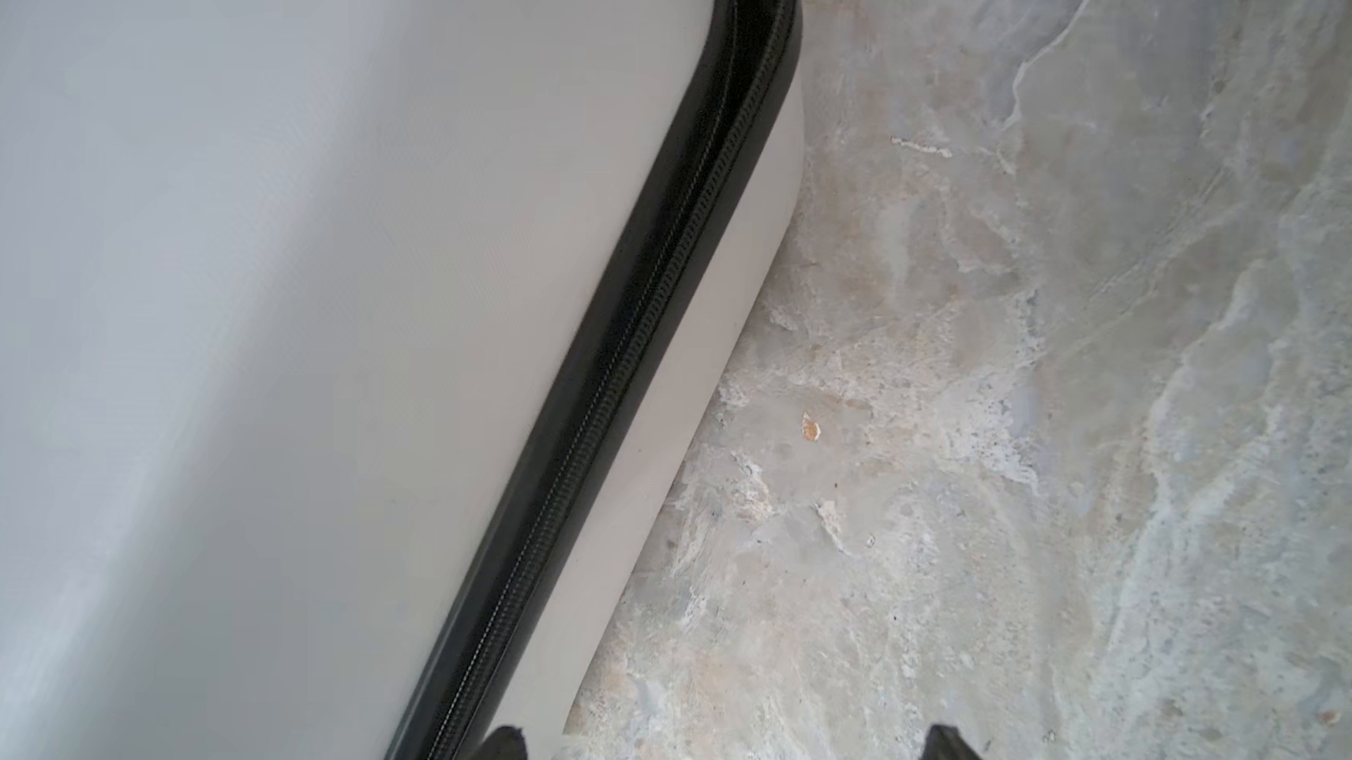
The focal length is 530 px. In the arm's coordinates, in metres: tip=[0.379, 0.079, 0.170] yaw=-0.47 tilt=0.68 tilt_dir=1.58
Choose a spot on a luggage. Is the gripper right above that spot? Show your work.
Luggage: at (229, 116)
Where the gripper would land: (826, 615)
Gap right in the picture: about -0.044 m
Gap up in the picture: about 0.089 m
Picture right, in the arm's axes = (cos(yaw), sin(yaw)) = (cos(-0.47), sin(-0.47)) = (0.892, -0.453)
Picture up, in the arm's axes = (-sin(yaw), cos(yaw)) = (0.453, 0.892)
Move = gap right * picture right + gap up * picture up = -0.044 * (0.892, -0.453) + 0.089 * (0.453, 0.892) = (0.001, 0.099) m
Target = tip + move = (0.379, 0.079) + (0.001, 0.099) = (0.380, 0.178) m
Length of the move = sqrt(0.001^2 + 0.099^2) = 0.099 m
Lined up (within 0.02 m)? 0.099 >= 0.02, so no
